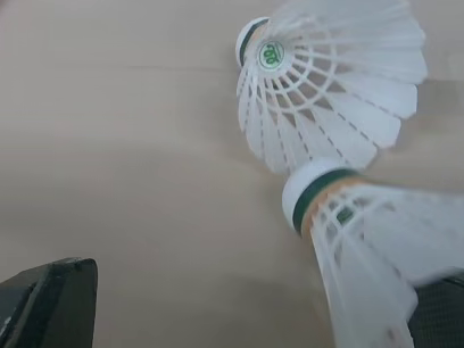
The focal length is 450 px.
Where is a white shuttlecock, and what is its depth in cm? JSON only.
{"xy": [332, 67], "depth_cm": 15.8}
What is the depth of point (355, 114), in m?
0.158
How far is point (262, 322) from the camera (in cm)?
11.2
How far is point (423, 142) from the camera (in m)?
0.150
